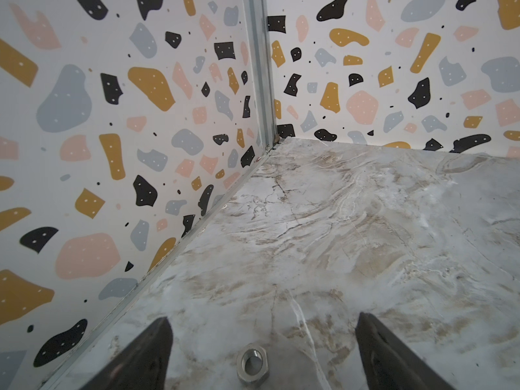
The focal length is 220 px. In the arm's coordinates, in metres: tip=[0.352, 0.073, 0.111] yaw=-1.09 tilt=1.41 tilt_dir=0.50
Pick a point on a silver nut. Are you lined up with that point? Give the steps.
Silver nut: pixel (252, 377)
Spot straight below the gripper: below the picture
Offset right in the picture ≈ -0.018 m
Offset up in the picture ≈ 0.016 m
Picture right, in the arm's axes = (cos(yaw), sin(yaw)) = (cos(-1.09), sin(-1.09)) = (0.462, -0.887)
Picture up, in the arm's axes = (-sin(yaw), cos(yaw)) = (0.887, 0.462)
Move = offset right × picture right + offset up × picture up = -0.018 × (0.462, -0.887) + 0.016 × (0.887, 0.462) = (0.006, 0.023) m
Target = tip + move = (0.352, 0.073) + (0.006, 0.023) = (0.358, 0.096) m
Distance to move = √(0.006² + 0.023²) = 0.024 m
Lined up (within 0.02 m)? 0.024 ≥ 0.02, so no
